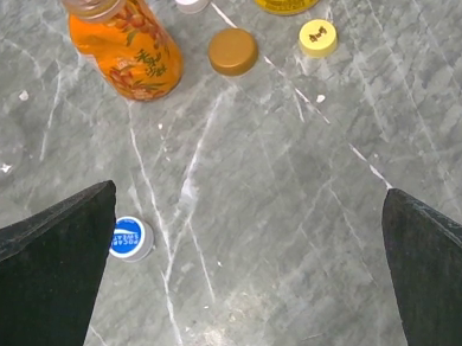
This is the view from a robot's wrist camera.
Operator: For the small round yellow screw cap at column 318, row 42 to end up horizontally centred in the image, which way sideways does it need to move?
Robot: left
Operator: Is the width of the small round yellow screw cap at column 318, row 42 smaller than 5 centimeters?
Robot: yes
